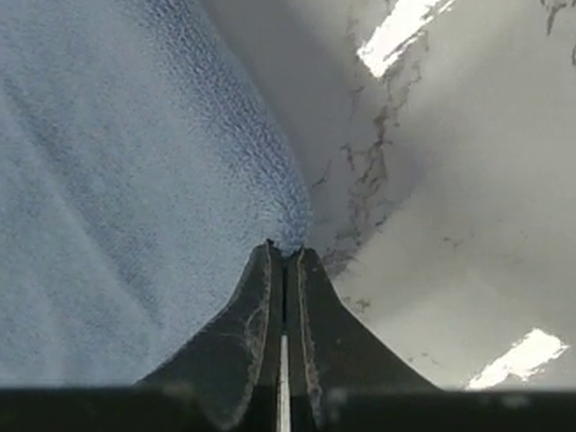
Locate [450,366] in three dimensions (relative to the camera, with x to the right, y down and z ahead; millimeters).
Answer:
(41, 38, 177)

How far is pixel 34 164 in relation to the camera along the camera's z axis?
23.6 cm

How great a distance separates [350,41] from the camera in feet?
0.565

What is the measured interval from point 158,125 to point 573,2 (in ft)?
0.373

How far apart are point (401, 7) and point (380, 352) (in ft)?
0.327

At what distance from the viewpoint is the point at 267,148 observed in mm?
179

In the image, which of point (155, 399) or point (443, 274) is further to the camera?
point (443, 274)

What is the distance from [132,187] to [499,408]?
0.187m

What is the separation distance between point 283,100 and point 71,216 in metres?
0.090

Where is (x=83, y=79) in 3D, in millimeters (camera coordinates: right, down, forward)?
(-64, -43, 214)

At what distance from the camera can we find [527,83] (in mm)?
151

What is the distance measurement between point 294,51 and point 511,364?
97 mm

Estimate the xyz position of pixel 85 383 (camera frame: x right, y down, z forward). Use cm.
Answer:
(-7.1, 5.9, 24.6)

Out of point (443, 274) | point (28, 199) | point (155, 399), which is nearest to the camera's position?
point (155, 399)

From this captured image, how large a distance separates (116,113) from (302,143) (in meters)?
0.061

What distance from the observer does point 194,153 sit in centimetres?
18.9

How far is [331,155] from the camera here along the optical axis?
182mm

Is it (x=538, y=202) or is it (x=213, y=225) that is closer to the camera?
(x=538, y=202)

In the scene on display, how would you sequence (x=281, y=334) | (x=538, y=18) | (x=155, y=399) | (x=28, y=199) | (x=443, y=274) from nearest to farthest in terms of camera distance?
(x=155, y=399), (x=281, y=334), (x=538, y=18), (x=443, y=274), (x=28, y=199)

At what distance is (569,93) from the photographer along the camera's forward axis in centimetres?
14.7

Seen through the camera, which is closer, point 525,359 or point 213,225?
point 525,359

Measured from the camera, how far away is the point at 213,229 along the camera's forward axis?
0.632 ft

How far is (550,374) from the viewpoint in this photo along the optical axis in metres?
0.163
